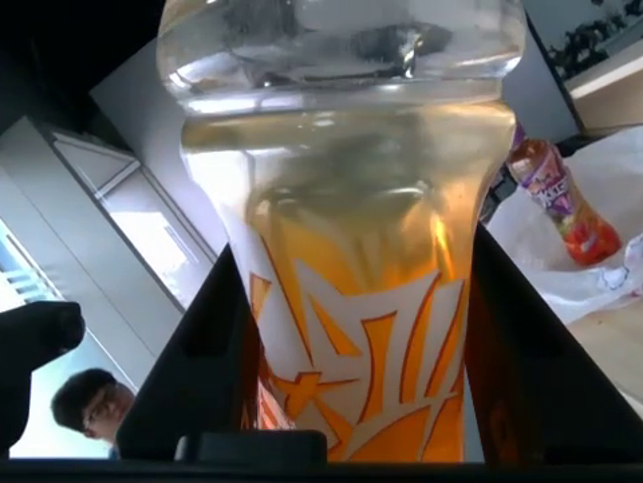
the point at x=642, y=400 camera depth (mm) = 359
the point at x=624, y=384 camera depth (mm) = 386
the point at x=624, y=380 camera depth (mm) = 388
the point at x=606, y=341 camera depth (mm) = 438
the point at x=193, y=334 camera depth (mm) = 87
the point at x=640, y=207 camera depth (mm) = 592
